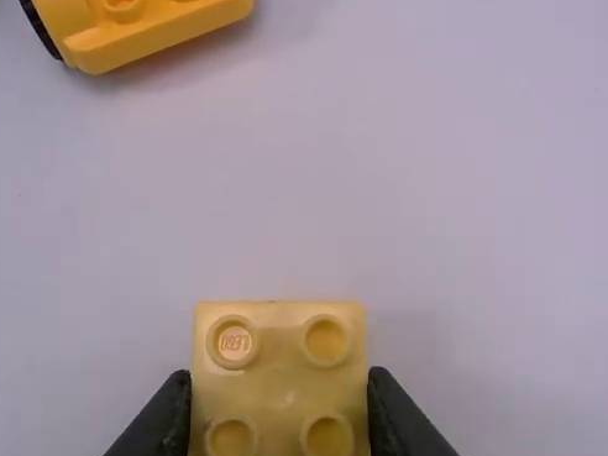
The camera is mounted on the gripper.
> Roughly how far is the point at (378,318) from the four-stud yellow block seen at (281,396) in the actual scene?
A. 81 mm
B. 37 mm
C. 17 mm
B
> Roughly how far is the point at (445,166) from the point at (544,339) in the actual scene?
A. 71 mm
B. 33 mm
C. 48 mm
D. 103 mm
C
> Roughly how far is the point at (392,124) from the point at (487,216) in the actual scene?
A. 35 mm
B. 59 mm
A
